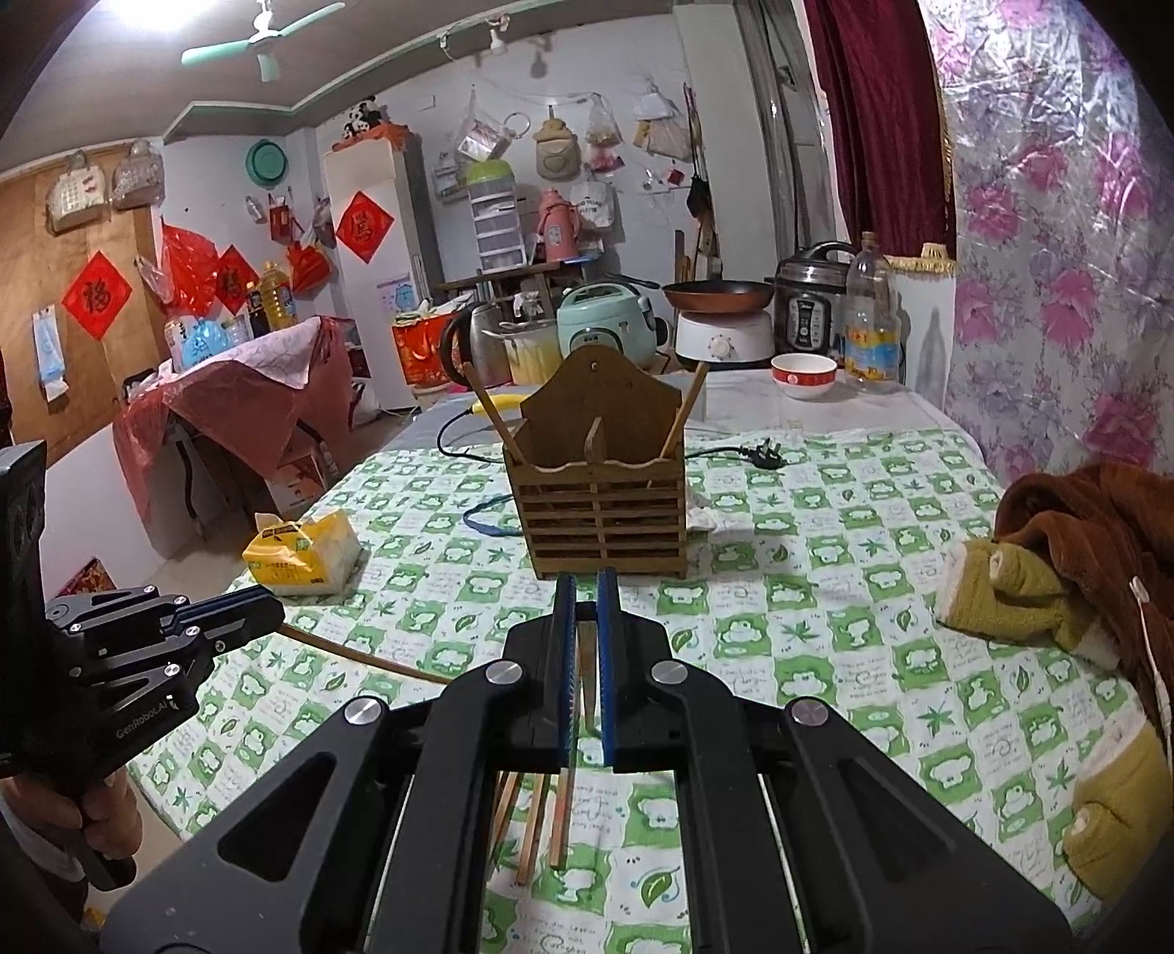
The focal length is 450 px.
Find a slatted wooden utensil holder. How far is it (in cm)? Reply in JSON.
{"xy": [596, 455], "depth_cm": 35.5}
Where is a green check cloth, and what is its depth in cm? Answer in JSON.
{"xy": [808, 591], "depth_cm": 34.1}
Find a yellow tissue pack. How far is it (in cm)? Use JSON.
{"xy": [295, 558], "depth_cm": 40.3}
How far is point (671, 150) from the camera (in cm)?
191.4
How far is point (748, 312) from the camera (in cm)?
85.6
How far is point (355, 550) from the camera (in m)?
0.475
